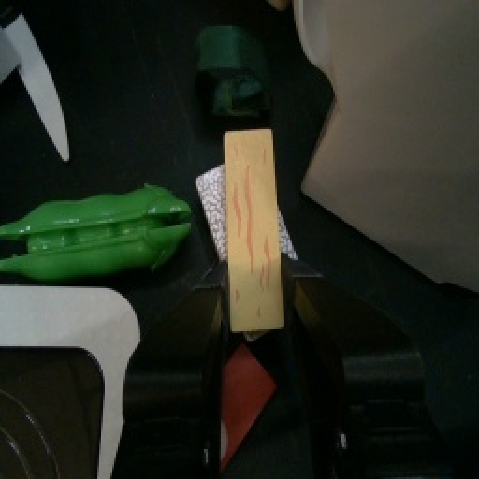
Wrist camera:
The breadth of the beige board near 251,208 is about 2.4 cm.
